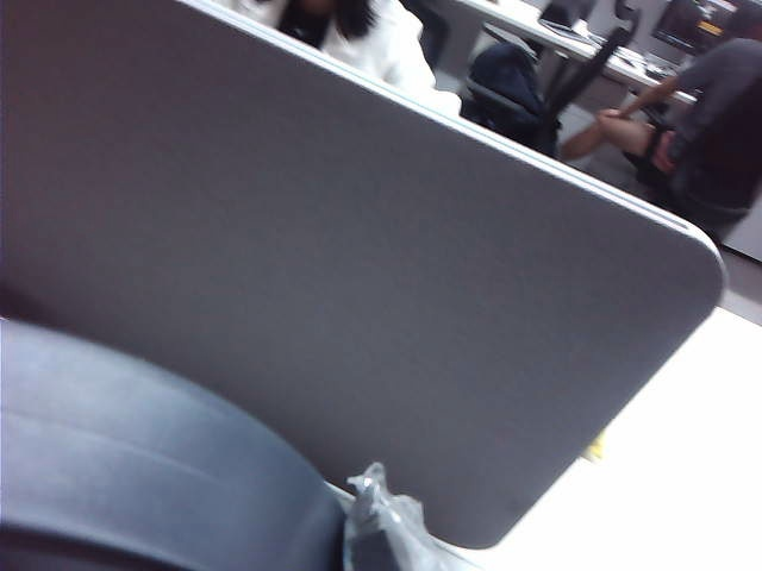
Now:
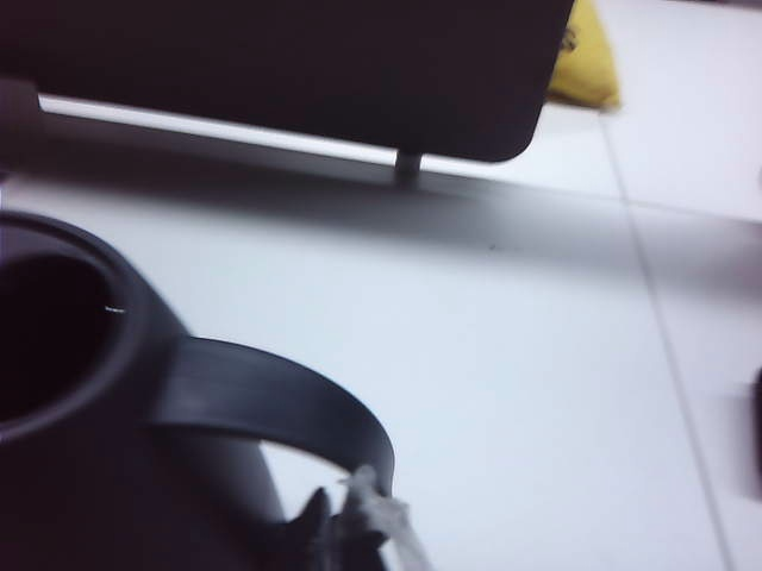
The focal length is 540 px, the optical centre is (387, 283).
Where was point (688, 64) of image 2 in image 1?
[685, 395]
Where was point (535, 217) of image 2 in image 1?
out of view
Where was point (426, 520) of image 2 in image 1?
out of view
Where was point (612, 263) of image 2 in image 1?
out of view
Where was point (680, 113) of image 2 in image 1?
[664, 474]
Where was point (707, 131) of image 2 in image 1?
[687, 510]
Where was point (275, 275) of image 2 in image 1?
out of view
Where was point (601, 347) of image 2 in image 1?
out of view
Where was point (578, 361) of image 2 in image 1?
out of view
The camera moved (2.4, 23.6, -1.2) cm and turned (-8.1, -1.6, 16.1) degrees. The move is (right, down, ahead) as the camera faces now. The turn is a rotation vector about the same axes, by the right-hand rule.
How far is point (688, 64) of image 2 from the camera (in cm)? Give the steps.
Same point in image 1: (685, 395)
Lens distortion: small
With the camera's turn undone = (685, 395) rotated by (8.1, 1.6, -16.1) degrees = (711, 230)
Parallax in y = 230 - 64 = 166 px
Pixels from centre = 230 - 283 = -53 px
Depth = (focal length * move down - pixels from centre * move ahead) / parallax = (540 * 23.6 - (-53) * (-1.2)) / 166 = (12744 - 63.6) / 166 = 12680.4 / 166 = 76.4 cm
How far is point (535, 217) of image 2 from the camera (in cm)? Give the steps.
Same point in image 1: out of view, so can't triangulate
Depth ≈ 47.2 cm
